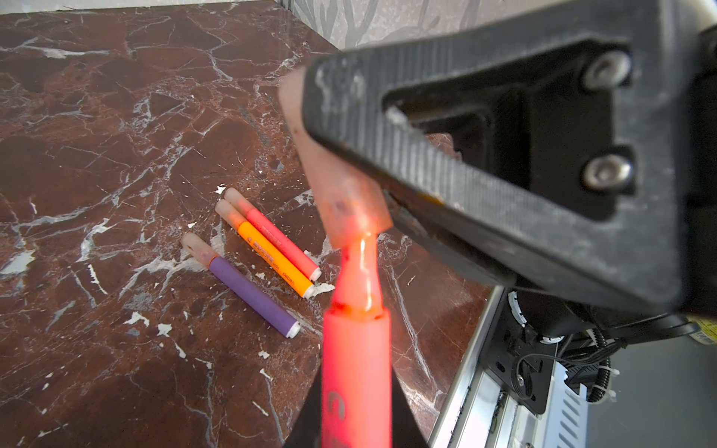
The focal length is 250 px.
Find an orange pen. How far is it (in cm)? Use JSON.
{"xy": [227, 212], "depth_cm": 26.2}
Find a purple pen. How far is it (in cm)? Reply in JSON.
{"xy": [202, 252], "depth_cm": 23.2}
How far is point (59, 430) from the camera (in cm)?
16.2
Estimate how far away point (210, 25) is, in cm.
46.8
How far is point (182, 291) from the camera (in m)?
0.22
